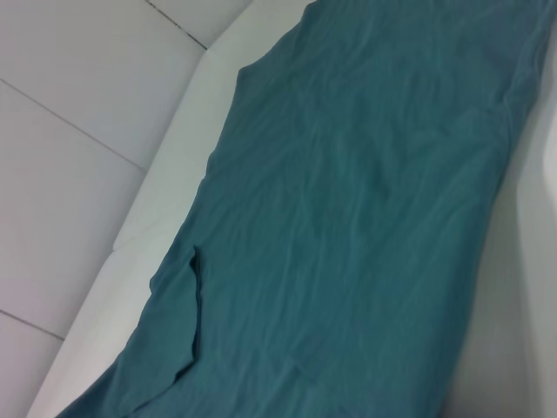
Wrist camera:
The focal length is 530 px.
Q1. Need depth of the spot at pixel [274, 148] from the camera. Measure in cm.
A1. about 60.0 centimetres

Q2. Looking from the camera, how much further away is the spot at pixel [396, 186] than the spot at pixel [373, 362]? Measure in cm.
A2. about 7.2 centimetres

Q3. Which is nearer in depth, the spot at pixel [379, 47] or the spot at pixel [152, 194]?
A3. the spot at pixel [379, 47]

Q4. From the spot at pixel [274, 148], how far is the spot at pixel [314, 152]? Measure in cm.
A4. about 10.0 centimetres

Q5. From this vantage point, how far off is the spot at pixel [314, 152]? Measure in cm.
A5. about 51.1 centimetres

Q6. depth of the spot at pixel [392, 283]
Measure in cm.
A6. about 32.4 centimetres

